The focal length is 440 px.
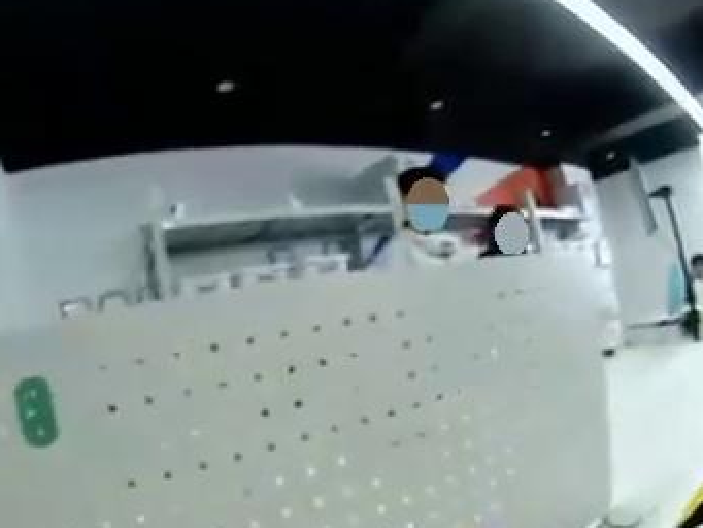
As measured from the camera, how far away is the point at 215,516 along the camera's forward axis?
0.251 m

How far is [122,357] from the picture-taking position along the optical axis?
0.824ft

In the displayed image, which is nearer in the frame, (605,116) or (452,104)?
(452,104)

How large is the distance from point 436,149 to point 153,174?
2.426 m

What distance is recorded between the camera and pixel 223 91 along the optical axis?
8.152 ft

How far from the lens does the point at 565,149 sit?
4.453m

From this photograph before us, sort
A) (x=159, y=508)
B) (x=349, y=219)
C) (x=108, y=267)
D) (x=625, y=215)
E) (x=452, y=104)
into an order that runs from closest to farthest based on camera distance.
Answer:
(x=159, y=508)
(x=108, y=267)
(x=349, y=219)
(x=452, y=104)
(x=625, y=215)

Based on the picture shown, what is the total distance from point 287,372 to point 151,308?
106 mm

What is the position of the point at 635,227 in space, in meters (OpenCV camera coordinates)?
(3.375, -0.584, 4.437)

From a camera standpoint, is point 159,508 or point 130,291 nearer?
point 159,508

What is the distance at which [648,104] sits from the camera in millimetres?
3721

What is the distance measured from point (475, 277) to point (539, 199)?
15.565 ft

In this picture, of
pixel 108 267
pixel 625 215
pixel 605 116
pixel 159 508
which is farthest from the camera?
pixel 625 215

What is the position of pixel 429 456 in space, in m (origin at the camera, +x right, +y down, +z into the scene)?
(0.069, 0.161, 0.342)

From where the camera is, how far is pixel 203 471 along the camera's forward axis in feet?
0.841

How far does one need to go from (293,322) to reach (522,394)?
255 millimetres

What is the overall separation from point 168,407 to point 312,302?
12.9cm

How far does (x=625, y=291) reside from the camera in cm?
447.8

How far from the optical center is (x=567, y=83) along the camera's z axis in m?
3.292

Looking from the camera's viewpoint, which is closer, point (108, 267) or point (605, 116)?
point (108, 267)

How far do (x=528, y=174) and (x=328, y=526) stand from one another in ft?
16.348

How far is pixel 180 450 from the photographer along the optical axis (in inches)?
9.97

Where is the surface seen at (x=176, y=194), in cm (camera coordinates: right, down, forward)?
(-115.2, -49.4, 274.4)
